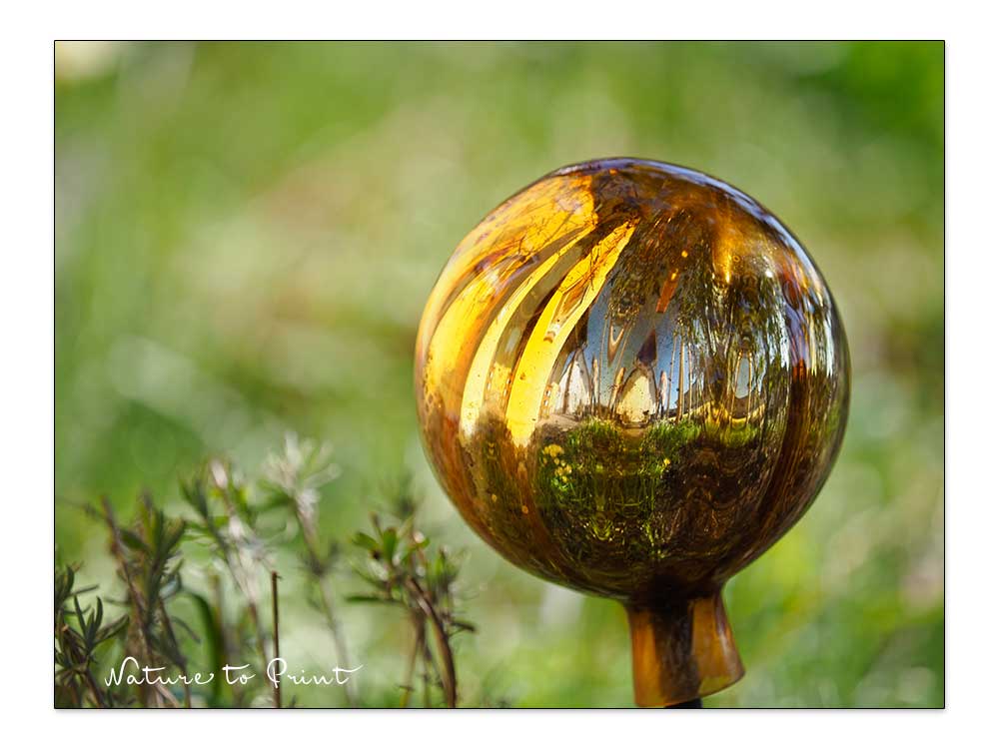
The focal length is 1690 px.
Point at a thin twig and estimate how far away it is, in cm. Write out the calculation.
Position in the image: (275, 634)
Endpoints: (273, 570), (278, 707)
Size in pixels = √((278 − 273)² + (707 − 570)²) = 137 px
Real size ≈ 4.3 cm
Distance from the camera = focal length × real size ÷ size in pixels = 1690 × 4.3 ÷ 137 = 53.0 cm
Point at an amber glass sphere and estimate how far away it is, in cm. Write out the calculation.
Position in the image: (636, 395)
Endpoints: (588, 163), (692, 695)
Size in pixels = √((692 − 588)² + (695 − 163)²) = 542 px
Real size ≈ 14.4 cm
Distance from the camera = focal length × real size ÷ size in pixels = 1690 × 14.4 ÷ 542 = 44.9 cm
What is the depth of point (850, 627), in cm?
72.1
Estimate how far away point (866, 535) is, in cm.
75.3
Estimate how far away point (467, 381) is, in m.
0.45
